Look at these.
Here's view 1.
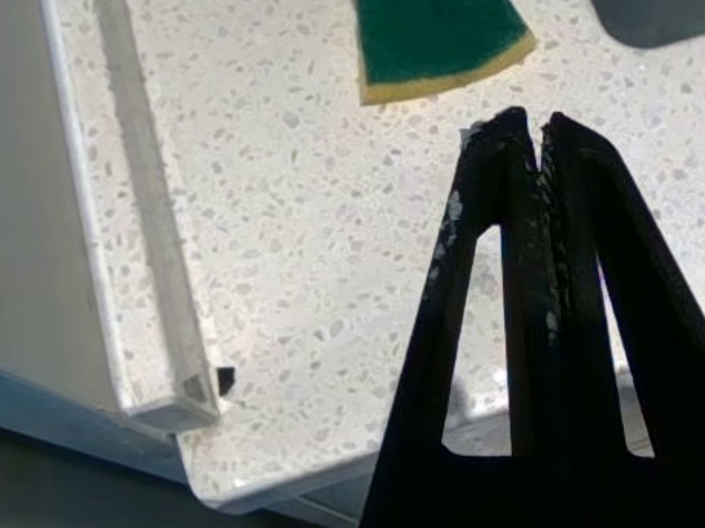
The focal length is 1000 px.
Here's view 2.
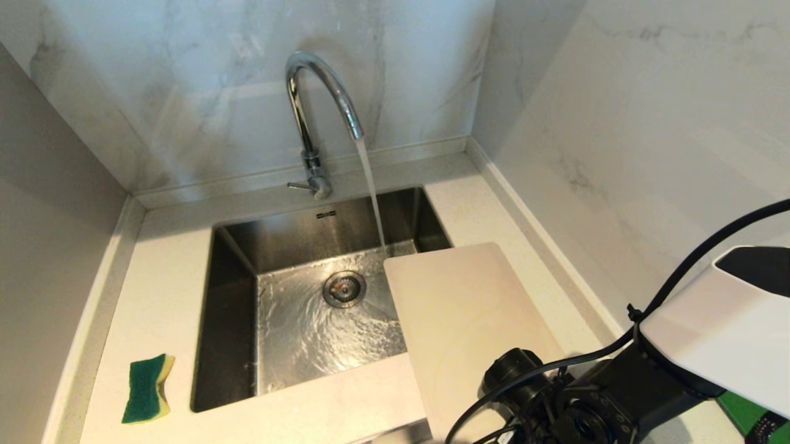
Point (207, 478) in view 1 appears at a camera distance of 28.4 cm.
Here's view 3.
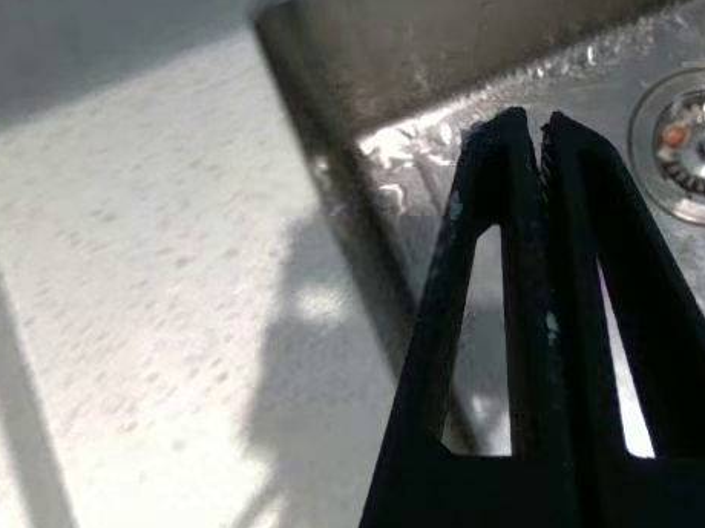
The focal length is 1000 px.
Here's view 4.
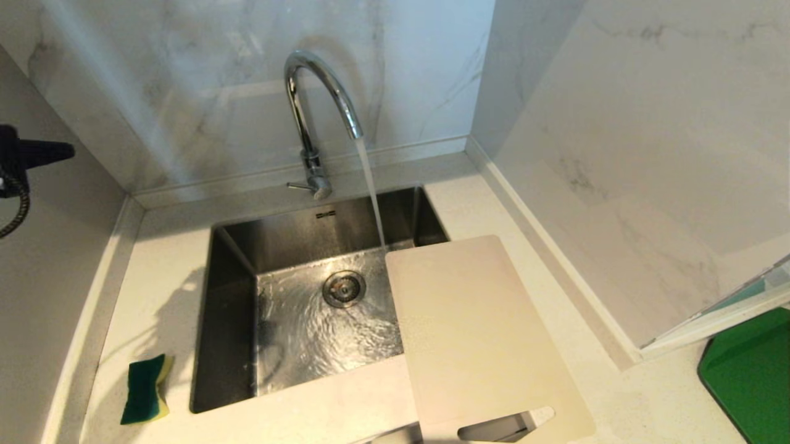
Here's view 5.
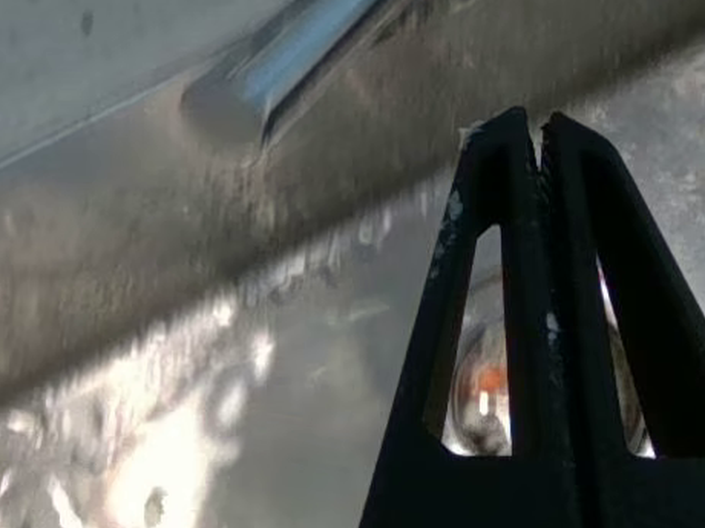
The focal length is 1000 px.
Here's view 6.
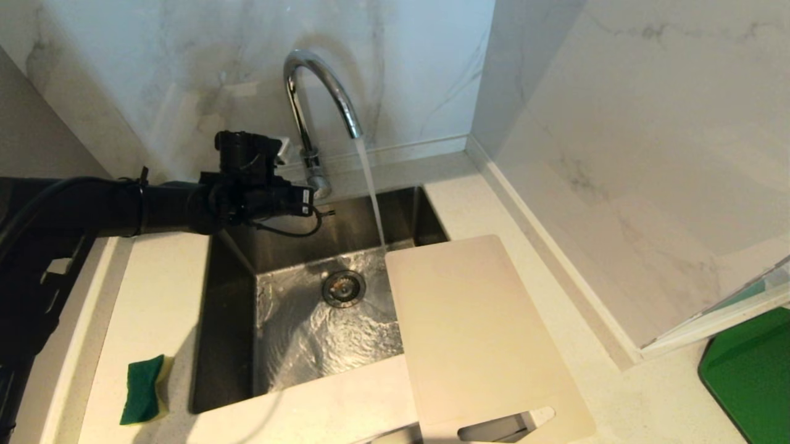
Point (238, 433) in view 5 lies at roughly 42.6 cm from the camera.
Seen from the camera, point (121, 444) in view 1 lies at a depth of 27.0 cm.
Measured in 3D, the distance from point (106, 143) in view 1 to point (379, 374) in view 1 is 9.9 cm.
